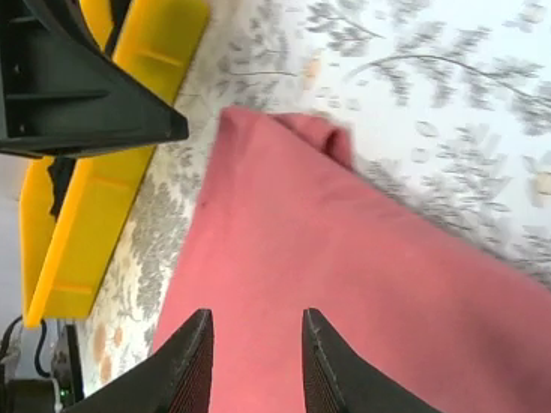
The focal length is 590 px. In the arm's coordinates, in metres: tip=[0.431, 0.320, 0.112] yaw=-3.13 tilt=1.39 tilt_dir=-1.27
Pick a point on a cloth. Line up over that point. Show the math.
Cloth: at (289, 236)
Where the gripper would land: (459, 349)
Error right in the picture ≈ -0.091 m
Error up in the picture ≈ 0.069 m
Picture right, in the arm's axes = (cos(yaw), sin(yaw)) = (cos(-3.13), sin(-3.13)) = (-1.000, -0.012)
Picture up, in the arm's axes = (-sin(yaw), cos(yaw)) = (0.012, -1.000)
Move = error right × picture right + error up × picture up = -0.091 × (-1.000, -0.012) + 0.069 × (0.012, -1.000) = (0.092, -0.068) m
New position = tip + move = (0.431, 0.320) + (0.092, -0.068) = (0.523, 0.252) m
Distance to move = √(0.092² + (-0.068)²) = 0.114 m
Lined up to begin with (within 0.02 m)? 0.114 ≥ 0.02, so no
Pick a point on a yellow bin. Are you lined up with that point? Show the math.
Yellow bin: at (66, 253)
Where the gripper would land: (459, 349)
Error right in the picture ≈ -0.411 m
Error up in the picture ≈ 0.153 m
Picture right, in the arm's axes = (cos(yaw), sin(yaw)) = (cos(-3.13), sin(-3.13)) = (-1.000, -0.012)
Picture up, in the arm's axes = (-sin(yaw), cos(yaw)) = (0.012, -1.000)
Move = error right × picture right + error up × picture up = -0.411 × (-1.000, -0.012) + 0.153 × (0.012, -1.000) = (0.413, -0.148) m
New position = tip + move = (0.431, 0.320) + (0.413, -0.148) = (0.844, 0.172) m
Distance to move = √(0.413² + (-0.148)²) = 0.439 m
Lined up (within 0.02 m)? 0.439 ≥ 0.02, so no
